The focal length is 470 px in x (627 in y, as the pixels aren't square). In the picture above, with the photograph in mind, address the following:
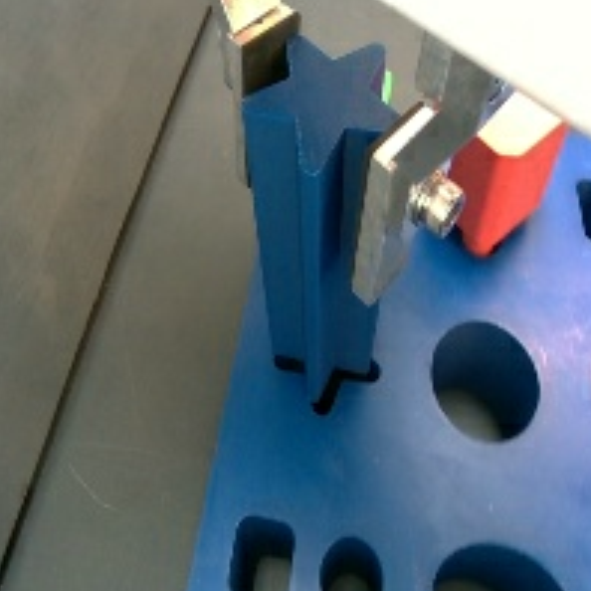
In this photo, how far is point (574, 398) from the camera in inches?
7.44

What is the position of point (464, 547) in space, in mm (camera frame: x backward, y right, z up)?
(-169, 61, -69)

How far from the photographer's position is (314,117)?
0.412 feet

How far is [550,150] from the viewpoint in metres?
0.197

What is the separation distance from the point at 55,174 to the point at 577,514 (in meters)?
0.301

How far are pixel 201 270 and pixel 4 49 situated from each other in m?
0.156

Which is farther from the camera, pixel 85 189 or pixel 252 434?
pixel 85 189

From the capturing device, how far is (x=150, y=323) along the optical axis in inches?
11.17

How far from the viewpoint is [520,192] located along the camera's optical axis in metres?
0.201

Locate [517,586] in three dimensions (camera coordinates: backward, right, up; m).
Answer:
(-0.183, 0.088, -0.086)

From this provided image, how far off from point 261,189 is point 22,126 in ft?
0.707

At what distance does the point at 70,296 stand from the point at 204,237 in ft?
0.286

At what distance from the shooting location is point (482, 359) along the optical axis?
223mm

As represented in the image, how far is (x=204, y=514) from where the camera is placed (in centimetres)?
18.1

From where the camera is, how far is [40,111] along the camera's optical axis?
28.8cm

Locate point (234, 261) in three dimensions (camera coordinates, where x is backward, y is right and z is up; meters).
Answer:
(-0.299, -0.039, 0.016)

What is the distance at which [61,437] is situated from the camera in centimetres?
25.5

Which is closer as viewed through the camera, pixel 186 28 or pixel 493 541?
pixel 493 541

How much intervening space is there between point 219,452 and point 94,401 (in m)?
0.110

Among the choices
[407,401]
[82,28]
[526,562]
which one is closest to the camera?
[526,562]

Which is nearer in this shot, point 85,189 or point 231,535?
point 231,535

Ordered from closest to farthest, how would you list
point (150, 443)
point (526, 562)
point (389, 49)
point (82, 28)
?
point (526, 562)
point (150, 443)
point (82, 28)
point (389, 49)

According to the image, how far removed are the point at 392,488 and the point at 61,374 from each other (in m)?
0.191
